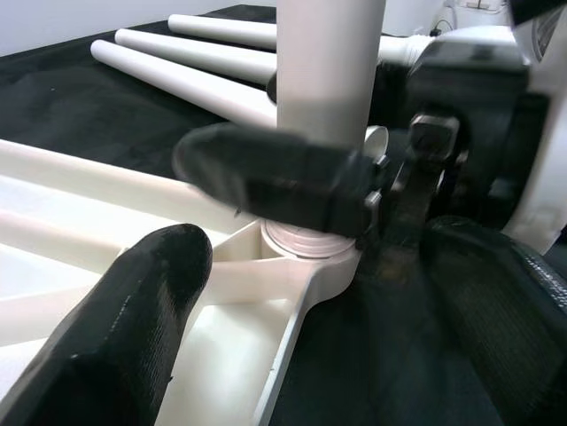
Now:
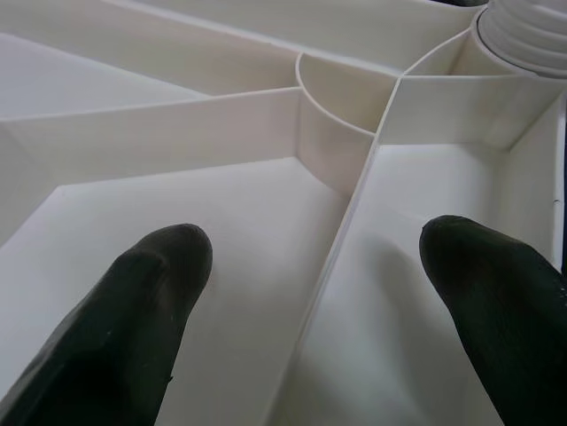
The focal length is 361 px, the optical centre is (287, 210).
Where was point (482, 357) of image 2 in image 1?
on the gripper
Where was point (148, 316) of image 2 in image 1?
on the gripper
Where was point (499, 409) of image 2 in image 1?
on the gripper
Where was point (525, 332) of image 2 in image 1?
on the gripper
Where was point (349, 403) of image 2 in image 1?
out of view
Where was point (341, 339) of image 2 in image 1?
out of view
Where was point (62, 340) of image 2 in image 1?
on the gripper
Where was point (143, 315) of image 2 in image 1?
on the gripper
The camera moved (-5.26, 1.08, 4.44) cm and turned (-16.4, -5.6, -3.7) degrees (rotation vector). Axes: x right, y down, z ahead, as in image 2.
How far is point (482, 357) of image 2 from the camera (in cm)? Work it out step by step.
In image 1: it moves with the camera, so can't triangulate
Depth by eye: about 7.3 cm
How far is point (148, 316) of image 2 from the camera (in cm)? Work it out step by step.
In image 1: it moves with the camera, so can't triangulate
Depth by eye: about 6.3 cm
